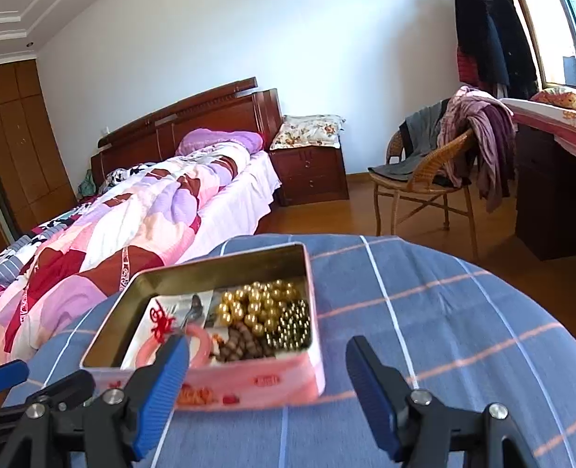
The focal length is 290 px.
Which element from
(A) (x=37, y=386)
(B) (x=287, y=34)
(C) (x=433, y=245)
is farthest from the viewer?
(B) (x=287, y=34)

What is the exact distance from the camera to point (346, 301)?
0.256m

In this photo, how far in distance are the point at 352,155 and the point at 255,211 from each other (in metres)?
1.187

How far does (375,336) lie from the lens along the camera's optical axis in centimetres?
21.0

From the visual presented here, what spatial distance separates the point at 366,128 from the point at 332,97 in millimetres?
372

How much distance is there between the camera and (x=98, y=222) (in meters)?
0.806

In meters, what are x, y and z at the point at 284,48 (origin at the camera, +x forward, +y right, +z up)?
(2.019, 0.008, 1.548)

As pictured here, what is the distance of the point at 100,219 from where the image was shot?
2.699 ft

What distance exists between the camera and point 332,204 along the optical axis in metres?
2.122

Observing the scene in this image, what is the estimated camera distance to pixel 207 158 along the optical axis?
5.051 ft

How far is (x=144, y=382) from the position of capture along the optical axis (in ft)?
0.235

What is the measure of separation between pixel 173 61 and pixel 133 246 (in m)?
2.279

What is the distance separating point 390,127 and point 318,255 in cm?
225.3

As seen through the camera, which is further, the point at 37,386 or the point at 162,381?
the point at 37,386

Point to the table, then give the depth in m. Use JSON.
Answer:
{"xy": [459, 345], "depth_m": 0.175}

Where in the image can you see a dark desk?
(567,191)

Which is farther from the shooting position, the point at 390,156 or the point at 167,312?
the point at 390,156

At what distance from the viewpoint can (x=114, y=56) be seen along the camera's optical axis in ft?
6.949

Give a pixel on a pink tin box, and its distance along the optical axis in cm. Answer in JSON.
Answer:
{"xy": [272, 383], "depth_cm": 16.3}

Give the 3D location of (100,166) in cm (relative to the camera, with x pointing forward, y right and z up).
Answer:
(246.8, -191.1, 76.6)
